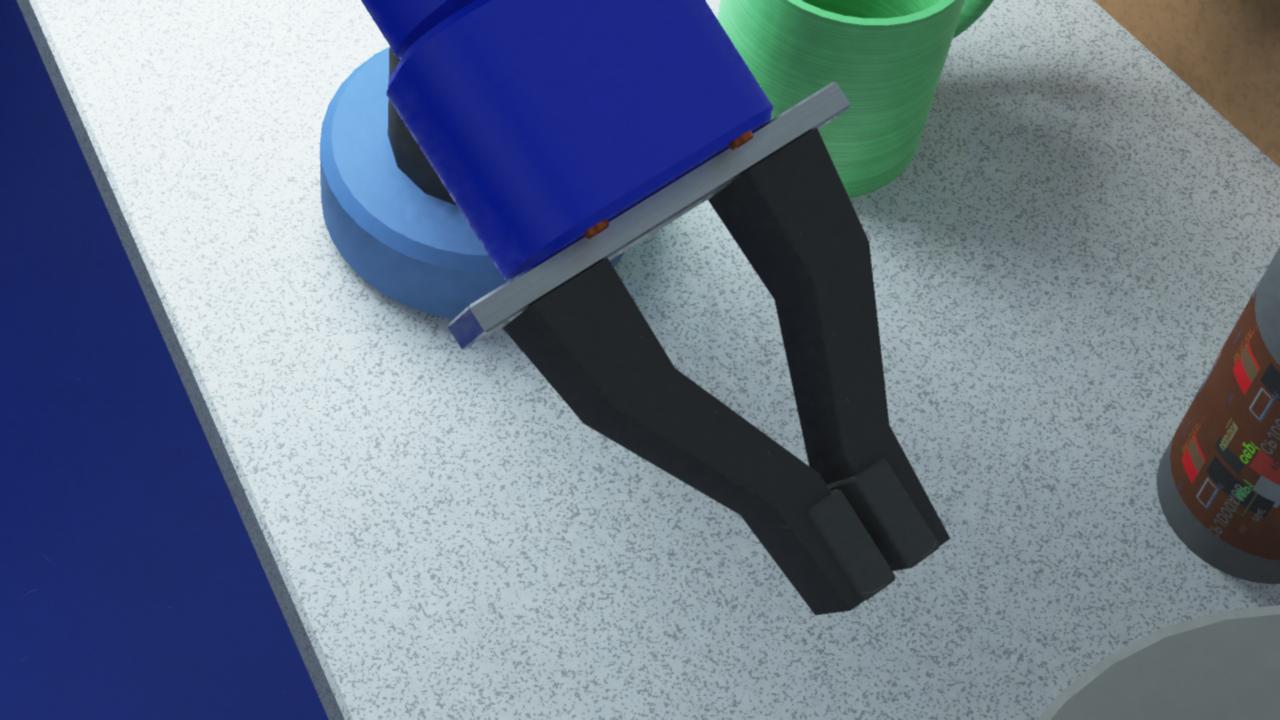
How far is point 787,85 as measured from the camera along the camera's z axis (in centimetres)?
73.3

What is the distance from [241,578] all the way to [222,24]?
32.86 inches

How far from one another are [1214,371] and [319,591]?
0.29m

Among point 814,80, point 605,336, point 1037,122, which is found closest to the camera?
point 605,336

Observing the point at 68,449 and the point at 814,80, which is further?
the point at 68,449

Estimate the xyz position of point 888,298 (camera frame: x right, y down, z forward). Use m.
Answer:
(0.088, -0.022, 0.751)

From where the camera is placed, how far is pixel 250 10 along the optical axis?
79.9 centimetres

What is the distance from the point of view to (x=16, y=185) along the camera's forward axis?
1756 mm

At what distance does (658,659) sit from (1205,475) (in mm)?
185

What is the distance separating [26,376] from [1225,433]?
1185mm

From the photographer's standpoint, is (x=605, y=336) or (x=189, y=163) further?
(x=189, y=163)

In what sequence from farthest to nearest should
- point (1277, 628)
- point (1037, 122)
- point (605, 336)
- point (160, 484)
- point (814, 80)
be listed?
point (160, 484) > point (1037, 122) > point (814, 80) > point (1277, 628) > point (605, 336)

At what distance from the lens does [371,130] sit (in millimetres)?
724

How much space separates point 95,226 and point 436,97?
1.41 m

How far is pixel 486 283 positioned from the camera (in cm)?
70.4

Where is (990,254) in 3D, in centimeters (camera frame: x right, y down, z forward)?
(12.7, -3.8, 76.8)

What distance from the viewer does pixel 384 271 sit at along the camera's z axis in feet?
2.34

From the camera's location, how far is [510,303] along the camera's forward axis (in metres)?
0.39

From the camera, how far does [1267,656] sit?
64.4 cm

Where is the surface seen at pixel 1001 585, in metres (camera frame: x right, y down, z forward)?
(0.117, 0.073, 0.686)

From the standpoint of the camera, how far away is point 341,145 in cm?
71.9

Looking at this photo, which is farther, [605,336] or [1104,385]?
[1104,385]

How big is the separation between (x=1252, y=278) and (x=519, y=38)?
0.46 metres
